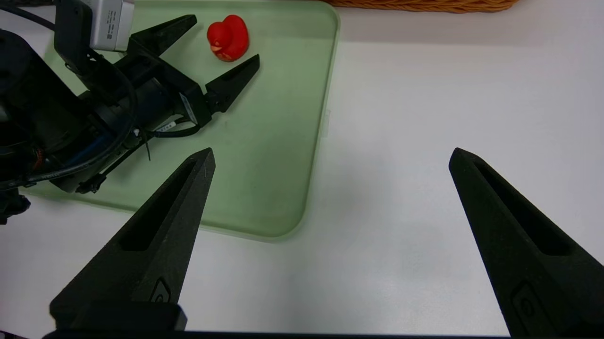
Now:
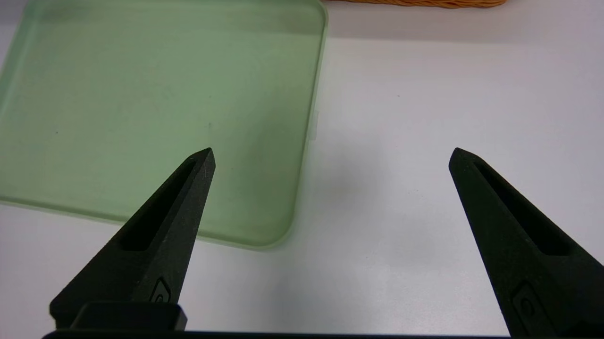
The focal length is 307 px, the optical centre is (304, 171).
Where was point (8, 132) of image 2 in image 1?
hidden
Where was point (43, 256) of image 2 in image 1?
[61, 247]
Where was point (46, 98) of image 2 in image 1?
hidden
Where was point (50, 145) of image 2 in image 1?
hidden
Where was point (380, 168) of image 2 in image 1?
[389, 167]
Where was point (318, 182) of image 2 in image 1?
[329, 180]
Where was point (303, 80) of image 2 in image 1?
[315, 81]
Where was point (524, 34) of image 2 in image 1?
[533, 38]
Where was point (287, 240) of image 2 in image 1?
[297, 236]
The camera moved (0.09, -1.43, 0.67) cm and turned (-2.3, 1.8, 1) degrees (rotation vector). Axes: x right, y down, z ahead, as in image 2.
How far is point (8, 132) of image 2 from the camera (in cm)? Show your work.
In image 1: hidden, so can't triangulate
Depth ≈ 35.6 cm
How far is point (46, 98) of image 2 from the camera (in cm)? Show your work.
In image 1: hidden, so can't triangulate
Depth ≈ 36.0 cm
